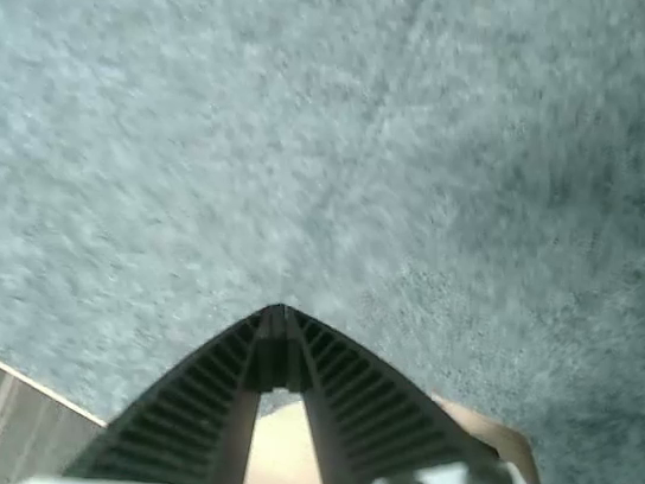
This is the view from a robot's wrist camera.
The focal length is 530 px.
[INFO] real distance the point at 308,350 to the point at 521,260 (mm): 152
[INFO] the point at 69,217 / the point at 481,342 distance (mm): 204
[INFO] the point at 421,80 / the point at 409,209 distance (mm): 56
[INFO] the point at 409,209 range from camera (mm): 236
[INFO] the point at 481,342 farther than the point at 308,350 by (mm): 127
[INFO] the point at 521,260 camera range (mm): 232
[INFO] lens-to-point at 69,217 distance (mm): 262
